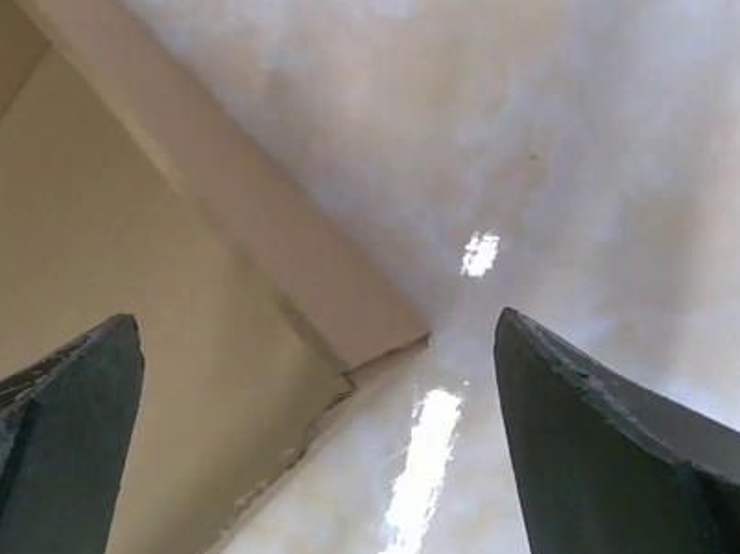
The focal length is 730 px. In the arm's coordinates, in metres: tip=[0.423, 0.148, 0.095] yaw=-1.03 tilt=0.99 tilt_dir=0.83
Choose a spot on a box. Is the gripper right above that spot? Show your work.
Box: pixel (15, 176)
Where the gripper would land: (399, 317)
Error right in the picture ≈ -0.159 m
Error up in the picture ≈ 0.048 m
Picture right, in the arm's axes = (cos(yaw), sin(yaw)) = (cos(-1.03), sin(-1.03)) = (0.515, -0.857)
Picture up, in the arm's axes = (-sin(yaw), cos(yaw)) = (0.857, 0.515)
Move = error right × picture right + error up × picture up = -0.159 × (0.515, -0.857) + 0.048 × (0.857, 0.515) = (-0.041, 0.161) m
Goal = tip + move = (0.423, 0.148) + (-0.041, 0.161) = (0.382, 0.309) m
Length of the move = √((-0.041)² + 0.161²) = 0.166 m
Lined up (within 0.02 m)? 0.166 ≥ 0.02, so no
